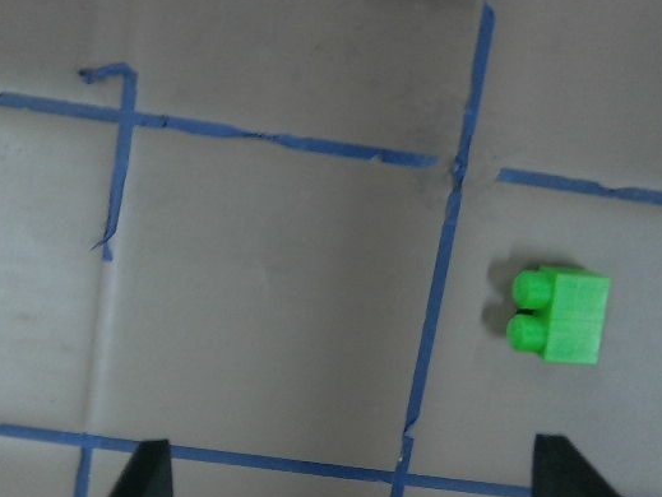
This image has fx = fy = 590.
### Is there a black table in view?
Nope.

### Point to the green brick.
(564, 315)

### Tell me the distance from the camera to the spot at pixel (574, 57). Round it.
Approximately 16 inches.

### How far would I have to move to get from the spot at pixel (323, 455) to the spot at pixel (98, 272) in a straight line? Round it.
approx 9 inches

